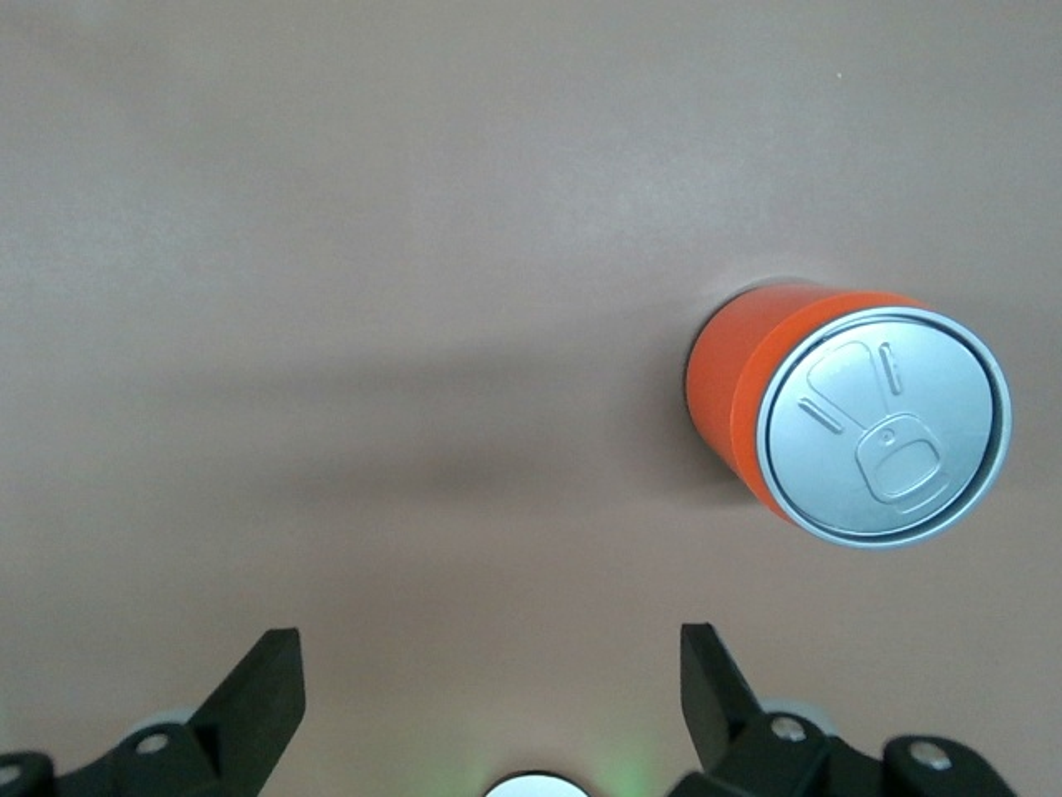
In reality, the lid @ column 883, row 432 is 16.3 cm wide.
By my estimate, the lid @ column 883, row 432 is 42.2 cm from the camera.
